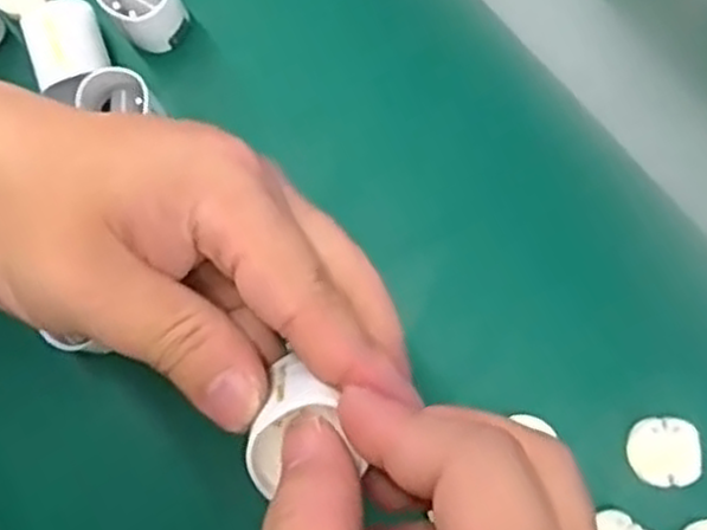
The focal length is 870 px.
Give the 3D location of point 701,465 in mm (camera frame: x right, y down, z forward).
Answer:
(135, 77, 340)

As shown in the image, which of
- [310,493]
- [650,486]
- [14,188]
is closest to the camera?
[310,493]

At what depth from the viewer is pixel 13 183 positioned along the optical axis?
22.9 centimetres

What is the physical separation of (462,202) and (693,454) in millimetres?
132

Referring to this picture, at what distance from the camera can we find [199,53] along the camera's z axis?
386 millimetres

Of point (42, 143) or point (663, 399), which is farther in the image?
point (663, 399)

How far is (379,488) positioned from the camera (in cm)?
23.5

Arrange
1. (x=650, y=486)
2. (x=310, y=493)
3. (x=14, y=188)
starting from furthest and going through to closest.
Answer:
(x=650, y=486)
(x=14, y=188)
(x=310, y=493)

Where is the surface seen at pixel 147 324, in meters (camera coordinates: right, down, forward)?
(-0.053, 0.015, 0.227)

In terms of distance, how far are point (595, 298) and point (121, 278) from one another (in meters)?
0.21

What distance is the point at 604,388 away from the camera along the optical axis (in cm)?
35.2

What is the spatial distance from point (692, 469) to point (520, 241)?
0.355 feet

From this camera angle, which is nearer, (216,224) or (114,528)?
(216,224)

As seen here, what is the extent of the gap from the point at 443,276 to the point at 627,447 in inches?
3.84

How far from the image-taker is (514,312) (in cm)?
35.7

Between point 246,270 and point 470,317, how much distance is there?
15.6 cm

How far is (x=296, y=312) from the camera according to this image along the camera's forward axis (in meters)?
0.22

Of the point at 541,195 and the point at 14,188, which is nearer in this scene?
the point at 14,188

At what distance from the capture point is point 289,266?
0.22m

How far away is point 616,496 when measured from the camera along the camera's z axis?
34.0cm

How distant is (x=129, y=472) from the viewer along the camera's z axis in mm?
352

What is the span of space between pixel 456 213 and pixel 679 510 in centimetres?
14.3

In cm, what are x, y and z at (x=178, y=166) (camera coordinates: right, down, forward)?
(-4.5, -2.6, 22.3)
